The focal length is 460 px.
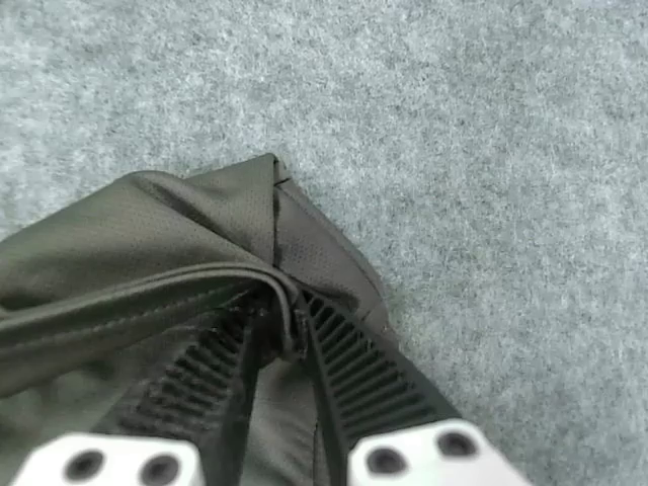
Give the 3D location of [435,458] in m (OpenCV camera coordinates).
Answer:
(0.019, 0.035, 0.074)

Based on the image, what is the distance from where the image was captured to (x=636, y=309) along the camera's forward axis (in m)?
0.18

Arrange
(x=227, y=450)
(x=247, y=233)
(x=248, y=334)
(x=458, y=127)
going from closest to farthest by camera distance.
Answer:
(x=227, y=450) → (x=248, y=334) → (x=247, y=233) → (x=458, y=127)

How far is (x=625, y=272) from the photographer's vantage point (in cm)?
18.1

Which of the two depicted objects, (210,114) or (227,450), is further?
(210,114)

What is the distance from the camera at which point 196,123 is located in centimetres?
15.7

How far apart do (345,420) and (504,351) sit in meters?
0.10

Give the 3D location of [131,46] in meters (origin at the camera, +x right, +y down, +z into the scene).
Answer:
(-0.063, -0.064, 0.155)

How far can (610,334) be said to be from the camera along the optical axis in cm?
17.6

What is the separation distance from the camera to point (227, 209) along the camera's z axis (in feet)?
0.47

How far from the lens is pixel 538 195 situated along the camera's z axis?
177 mm

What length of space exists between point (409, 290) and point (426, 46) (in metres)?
0.09

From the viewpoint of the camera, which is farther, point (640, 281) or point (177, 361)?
point (640, 281)

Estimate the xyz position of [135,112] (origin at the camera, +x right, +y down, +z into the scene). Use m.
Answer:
(-0.061, -0.041, 0.153)

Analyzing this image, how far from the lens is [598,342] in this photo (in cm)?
17.5

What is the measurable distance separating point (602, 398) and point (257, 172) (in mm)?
152

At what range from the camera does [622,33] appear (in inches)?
7.57

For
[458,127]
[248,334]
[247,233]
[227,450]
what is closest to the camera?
[227,450]

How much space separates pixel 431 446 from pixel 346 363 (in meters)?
0.03

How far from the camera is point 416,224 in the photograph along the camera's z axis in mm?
167

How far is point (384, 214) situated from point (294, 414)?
74 millimetres

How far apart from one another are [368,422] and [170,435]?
3.5cm
